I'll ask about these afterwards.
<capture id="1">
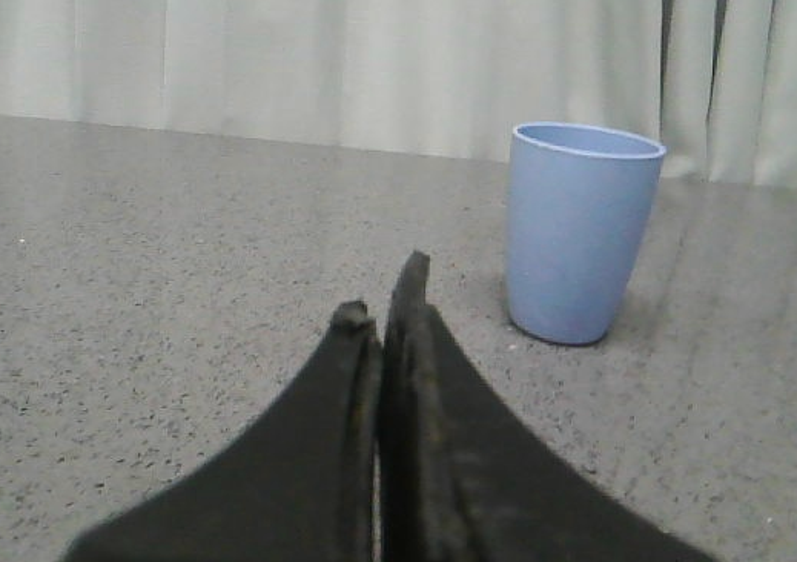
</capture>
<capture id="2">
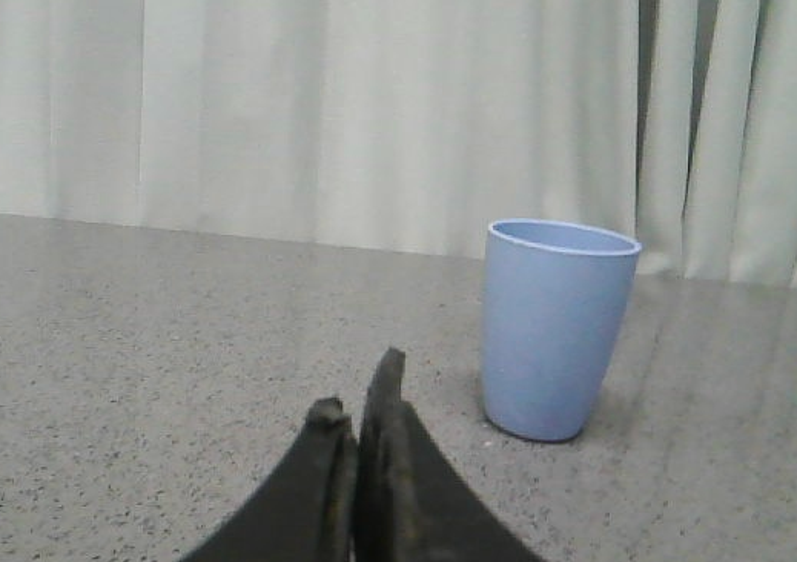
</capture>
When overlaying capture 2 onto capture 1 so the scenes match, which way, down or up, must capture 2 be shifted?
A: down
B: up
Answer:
B
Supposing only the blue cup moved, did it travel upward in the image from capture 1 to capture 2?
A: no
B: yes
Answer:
A
